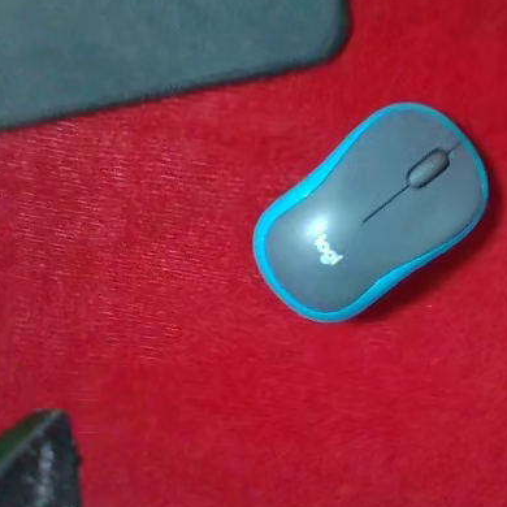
Q: Estimate the distance between the camera and the mouse at pixel x=372, y=212.
(A) 481 millimetres
(B) 786 millimetres
(C) 1286 millimetres
(D) 294 millimetres
A: D
Q: Gripper needs to go left or right to reach the mouse at pixel x=372, y=212?
(A) right
(B) left
A: A
